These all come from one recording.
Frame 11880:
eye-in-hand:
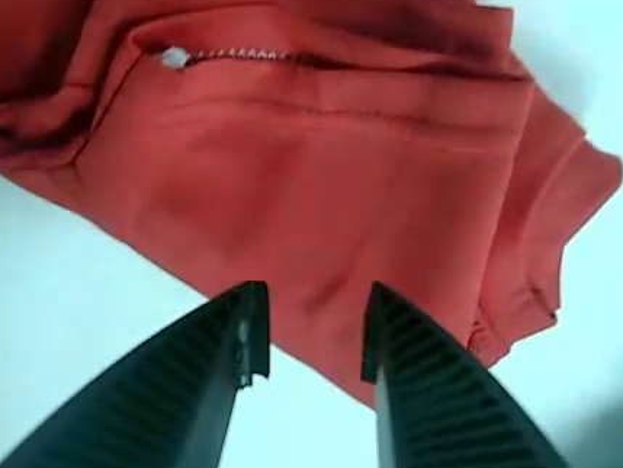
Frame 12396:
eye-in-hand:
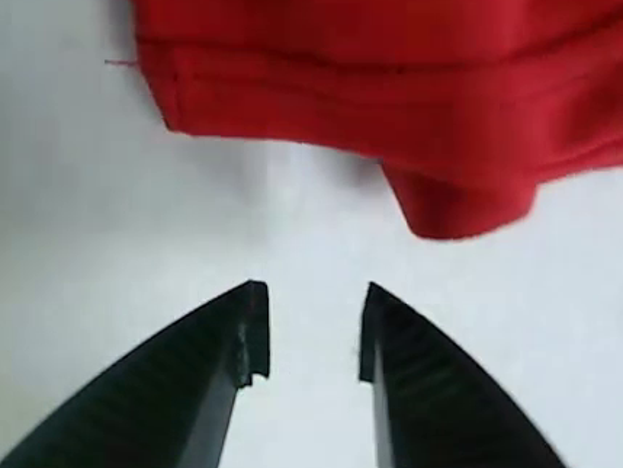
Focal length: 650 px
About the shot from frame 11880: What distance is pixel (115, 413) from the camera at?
0.094m.
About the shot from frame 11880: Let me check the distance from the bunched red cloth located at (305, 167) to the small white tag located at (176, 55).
0.044m.
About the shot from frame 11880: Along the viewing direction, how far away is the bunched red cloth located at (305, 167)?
0.177m.
